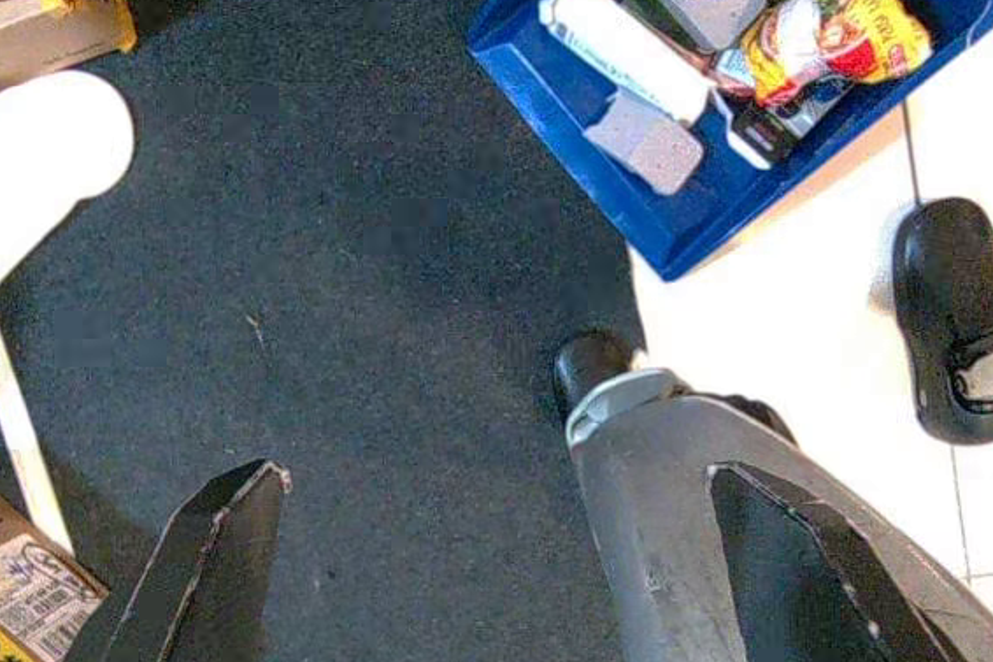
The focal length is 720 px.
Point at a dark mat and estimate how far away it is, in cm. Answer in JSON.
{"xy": [358, 327], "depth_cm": 65.0}
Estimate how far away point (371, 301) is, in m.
0.65
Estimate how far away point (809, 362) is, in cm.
60.9
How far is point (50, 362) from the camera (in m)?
0.71
